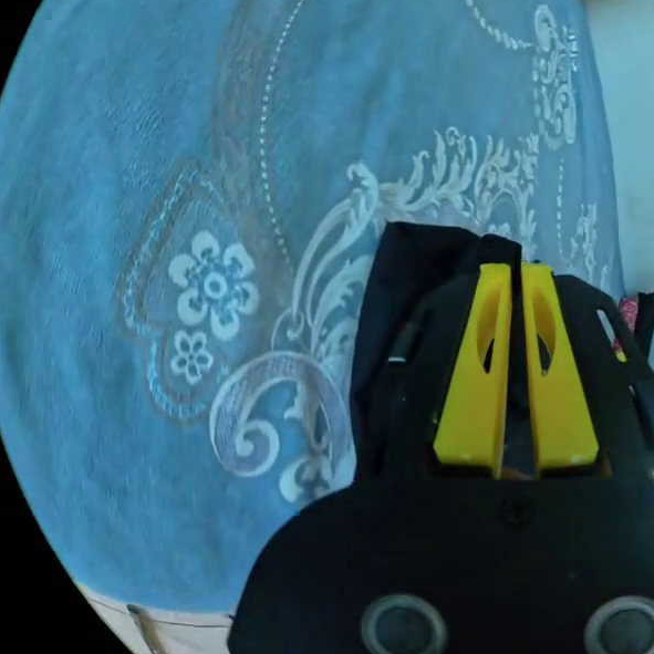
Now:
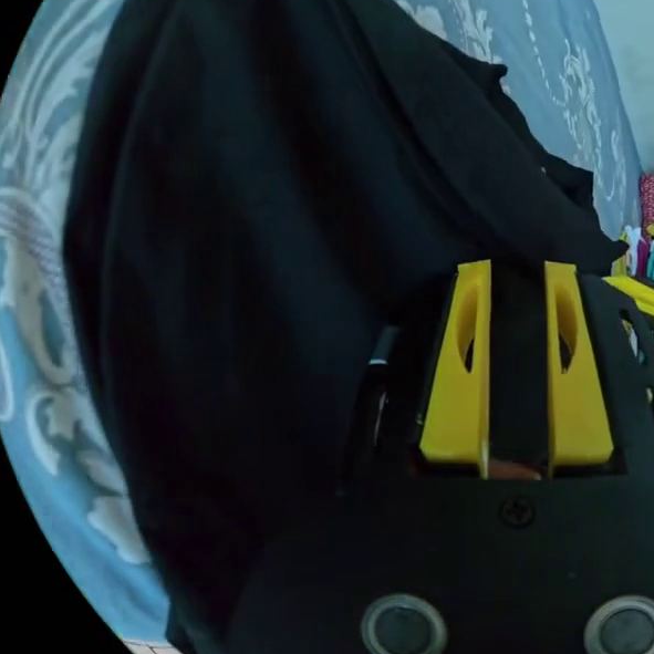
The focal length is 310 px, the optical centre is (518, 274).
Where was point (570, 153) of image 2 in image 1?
hidden
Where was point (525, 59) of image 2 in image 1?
[549, 235]
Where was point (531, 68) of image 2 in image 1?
[552, 241]
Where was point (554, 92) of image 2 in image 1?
[564, 253]
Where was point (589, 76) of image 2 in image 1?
[593, 228]
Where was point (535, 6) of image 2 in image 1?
[566, 185]
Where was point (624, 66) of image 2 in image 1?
[626, 208]
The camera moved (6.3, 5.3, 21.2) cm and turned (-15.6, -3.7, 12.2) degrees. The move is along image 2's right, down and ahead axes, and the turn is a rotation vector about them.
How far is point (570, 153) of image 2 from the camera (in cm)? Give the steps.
Same point in image 1: hidden, so can't triangulate
Depth ≈ 61.2 cm
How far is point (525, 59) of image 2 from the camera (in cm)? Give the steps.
Same point in image 1: (549, 235)
Lens distortion: too large to triangulate
Depth ≈ 41.5 cm
